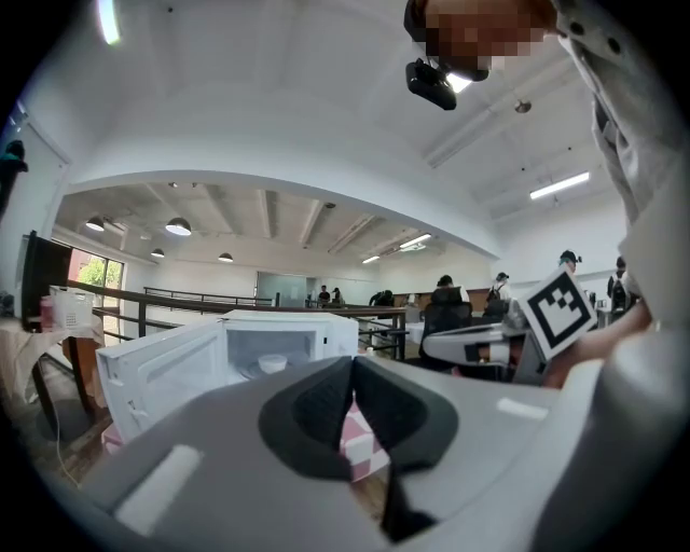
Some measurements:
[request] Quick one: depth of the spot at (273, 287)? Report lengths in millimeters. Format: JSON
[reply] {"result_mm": 6043}
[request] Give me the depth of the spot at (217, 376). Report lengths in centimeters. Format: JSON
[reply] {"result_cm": 37.9}
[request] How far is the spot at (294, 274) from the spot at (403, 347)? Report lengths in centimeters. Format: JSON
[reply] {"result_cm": 548.3}
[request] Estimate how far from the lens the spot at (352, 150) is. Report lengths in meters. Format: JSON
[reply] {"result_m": 1.910}
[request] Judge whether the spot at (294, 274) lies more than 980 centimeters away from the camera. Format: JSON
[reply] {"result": false}
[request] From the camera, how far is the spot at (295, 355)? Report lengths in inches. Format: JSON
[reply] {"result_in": 27.9}
